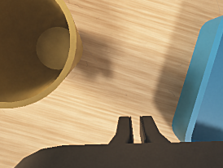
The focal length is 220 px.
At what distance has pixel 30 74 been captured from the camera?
16.9 centimetres

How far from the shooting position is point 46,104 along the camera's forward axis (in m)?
0.217

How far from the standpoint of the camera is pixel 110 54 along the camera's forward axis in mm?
211

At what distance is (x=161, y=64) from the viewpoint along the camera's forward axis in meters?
0.213

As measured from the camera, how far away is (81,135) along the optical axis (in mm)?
221

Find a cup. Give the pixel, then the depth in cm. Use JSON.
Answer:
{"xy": [6, 39], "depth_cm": 15.8}

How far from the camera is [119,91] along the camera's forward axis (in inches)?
8.50
